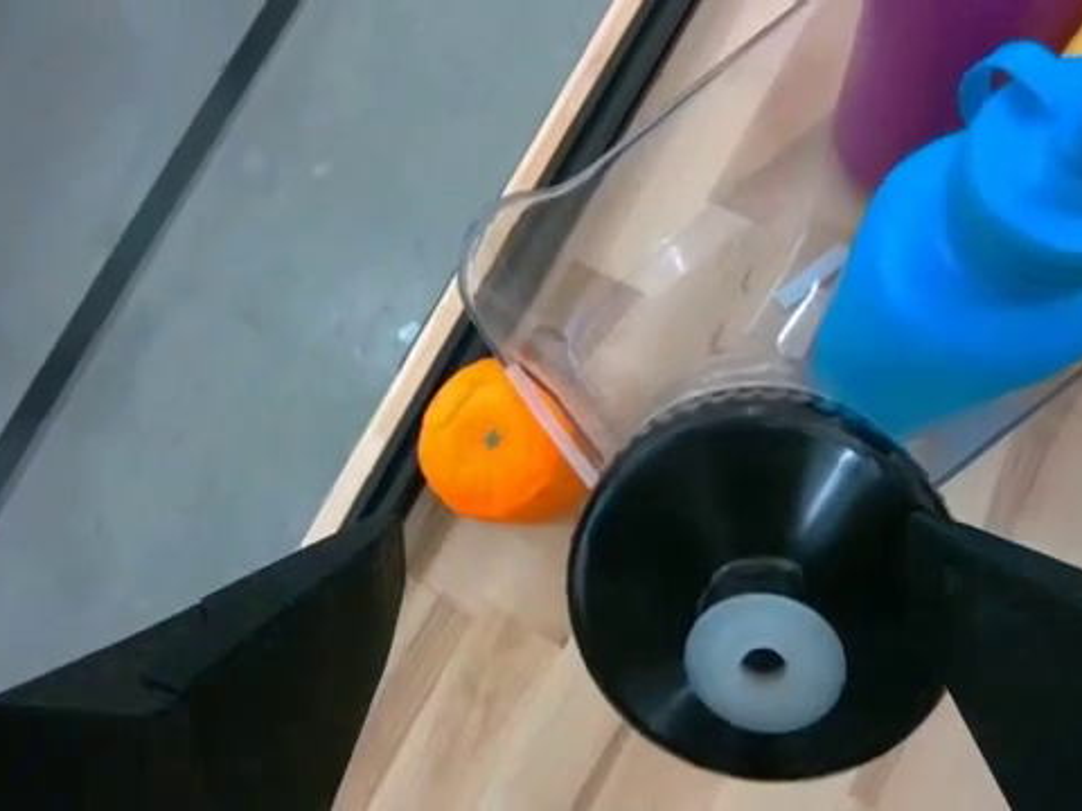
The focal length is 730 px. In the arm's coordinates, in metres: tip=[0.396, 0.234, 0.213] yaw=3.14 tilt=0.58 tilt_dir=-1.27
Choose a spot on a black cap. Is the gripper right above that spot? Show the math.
Black cap: at (760, 602)
Where the gripper would land: (667, 541)
Error right in the picture ≈ 0.015 m
Error up in the picture ≈ -0.009 m
Picture right, in the arm's axes = (cos(yaw), sin(yaw)) = (cos(3.14), sin(3.14)) = (-1.000, 0.002)
Picture up, in the arm's axes = (-sin(yaw), cos(yaw)) = (-0.002, -1.000)
Move = error right × picture right + error up × picture up = 0.015 × (-1.000, 0.002) + (-0.009) × (-0.002, -1.000) = (-0.015, 0.009) m
Target = tip + move = (0.396, 0.234) + (-0.015, 0.009) = (0.381, 0.243) m
Distance to move = √((-0.015)² + 0.009²) = 0.017 m
Lined up (within 0.02 m)? 0.017 < 0.02, so yes
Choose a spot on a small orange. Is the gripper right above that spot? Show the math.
Small orange: at (492, 442)
Where the gripper would land: (667, 541)
Error right in the picture ≈ -0.084 m
Error up in the picture ≈ 0.044 m
Picture right, in the arm's axes = (cos(yaw), sin(yaw)) = (cos(3.14), sin(3.14)) = (-1.000, 0.002)
Picture up, in the arm's axes = (-sin(yaw), cos(yaw)) = (-0.002, -1.000)
Move = error right × picture right + error up × picture up = -0.084 × (-1.000, 0.002) + 0.044 × (-0.002, -1.000) = (0.084, -0.044) m
Target = tip + move = (0.396, 0.234) + (0.084, -0.044) = (0.480, 0.190) m
Distance to move = √(0.084² + (-0.044)²) = 0.095 m
Lined up (within 0.02 m)? 0.095 ≥ 0.02, so no
